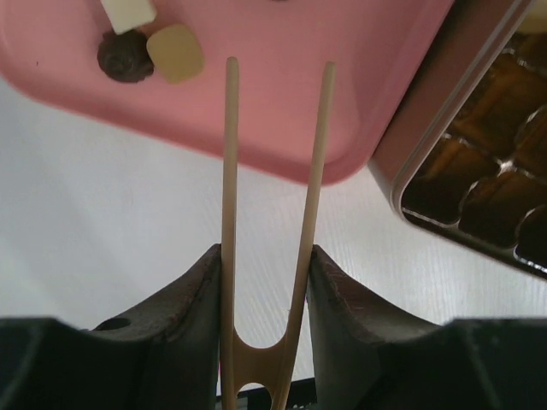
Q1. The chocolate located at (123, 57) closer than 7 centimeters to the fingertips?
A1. Nope

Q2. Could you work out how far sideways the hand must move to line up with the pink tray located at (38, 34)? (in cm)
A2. Left by 12.1 centimeters

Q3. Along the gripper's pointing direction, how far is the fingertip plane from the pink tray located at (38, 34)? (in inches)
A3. 4.4 inches

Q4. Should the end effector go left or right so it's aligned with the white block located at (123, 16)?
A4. Left

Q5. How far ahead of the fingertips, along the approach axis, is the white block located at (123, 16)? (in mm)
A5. 102 millimeters

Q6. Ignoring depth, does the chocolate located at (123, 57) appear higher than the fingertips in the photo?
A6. Yep

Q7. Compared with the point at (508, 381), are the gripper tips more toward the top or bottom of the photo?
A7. Top

